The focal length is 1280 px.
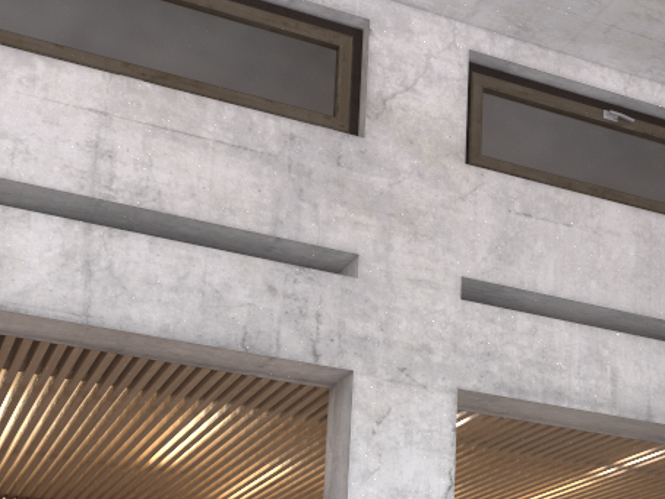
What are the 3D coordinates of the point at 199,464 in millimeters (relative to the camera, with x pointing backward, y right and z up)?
(-7960, -831, -1306)

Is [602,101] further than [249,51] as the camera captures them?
Yes

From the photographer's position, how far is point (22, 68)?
231 inches

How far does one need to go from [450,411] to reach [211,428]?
159 cm

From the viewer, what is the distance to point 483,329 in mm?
6221

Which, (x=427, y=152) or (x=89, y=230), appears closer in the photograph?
(x=89, y=230)

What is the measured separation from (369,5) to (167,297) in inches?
72.6

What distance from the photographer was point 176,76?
6185 mm

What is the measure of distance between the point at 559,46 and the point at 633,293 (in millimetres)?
1308

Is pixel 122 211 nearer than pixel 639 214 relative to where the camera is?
Yes

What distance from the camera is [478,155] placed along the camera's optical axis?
6.64 metres

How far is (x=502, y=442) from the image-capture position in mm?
6967

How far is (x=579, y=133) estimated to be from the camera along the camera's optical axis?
6.95 metres

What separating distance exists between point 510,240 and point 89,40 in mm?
2113

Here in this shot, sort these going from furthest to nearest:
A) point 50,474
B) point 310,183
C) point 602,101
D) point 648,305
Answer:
point 50,474, point 602,101, point 648,305, point 310,183

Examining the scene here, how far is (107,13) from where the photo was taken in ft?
20.4

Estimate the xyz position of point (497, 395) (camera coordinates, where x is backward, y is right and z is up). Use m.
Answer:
(-6.14, 0.78, -0.68)

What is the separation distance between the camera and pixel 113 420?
699 centimetres

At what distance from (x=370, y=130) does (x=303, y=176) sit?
44cm

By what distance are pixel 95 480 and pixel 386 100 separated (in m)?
3.45

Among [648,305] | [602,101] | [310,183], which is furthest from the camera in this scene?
[602,101]

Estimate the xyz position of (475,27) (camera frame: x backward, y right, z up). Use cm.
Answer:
(-679, 73, 108)

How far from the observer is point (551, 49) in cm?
691
